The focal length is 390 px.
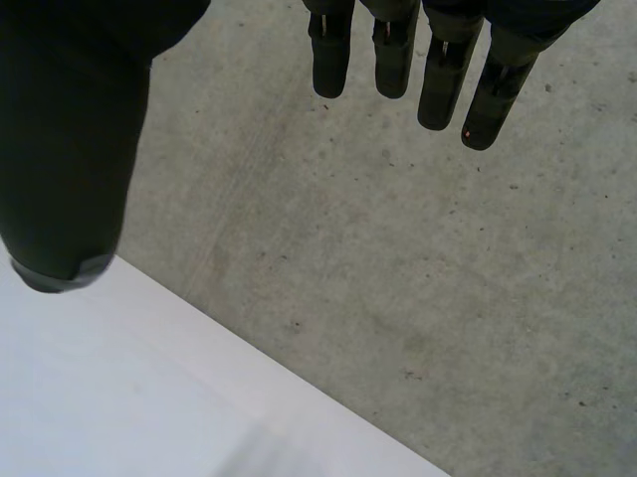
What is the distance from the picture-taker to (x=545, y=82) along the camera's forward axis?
0.582 metres

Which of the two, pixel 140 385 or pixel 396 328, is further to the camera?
pixel 396 328

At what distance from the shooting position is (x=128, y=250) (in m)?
0.756

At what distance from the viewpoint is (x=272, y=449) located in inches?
19.41

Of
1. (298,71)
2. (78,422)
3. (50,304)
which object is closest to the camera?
(78,422)

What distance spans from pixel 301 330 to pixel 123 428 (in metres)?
0.331

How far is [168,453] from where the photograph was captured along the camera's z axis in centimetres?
40.3

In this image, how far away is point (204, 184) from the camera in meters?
0.716

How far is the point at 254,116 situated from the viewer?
0.689m

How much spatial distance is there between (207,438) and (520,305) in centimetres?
48.2

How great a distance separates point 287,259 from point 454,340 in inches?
11.97

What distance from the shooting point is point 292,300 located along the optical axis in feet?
2.243

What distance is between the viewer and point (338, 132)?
655 mm

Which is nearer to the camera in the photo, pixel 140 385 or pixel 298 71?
pixel 140 385

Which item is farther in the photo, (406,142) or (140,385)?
(406,142)

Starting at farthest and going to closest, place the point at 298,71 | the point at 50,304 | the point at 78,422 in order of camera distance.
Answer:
the point at 298,71 → the point at 50,304 → the point at 78,422

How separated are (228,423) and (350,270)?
29.7cm

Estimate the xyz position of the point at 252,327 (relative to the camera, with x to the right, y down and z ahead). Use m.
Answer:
(-0.112, 0.165, 0.702)

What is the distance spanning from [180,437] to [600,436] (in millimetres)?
600

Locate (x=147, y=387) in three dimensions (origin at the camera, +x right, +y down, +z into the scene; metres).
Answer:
(-0.203, 0.185, 0.473)

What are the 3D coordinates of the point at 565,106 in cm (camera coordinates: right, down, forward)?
(37.3, -19.1, 57.7)

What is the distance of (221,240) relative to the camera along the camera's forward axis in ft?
2.334

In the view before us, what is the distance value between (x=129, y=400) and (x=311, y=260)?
1.121 ft
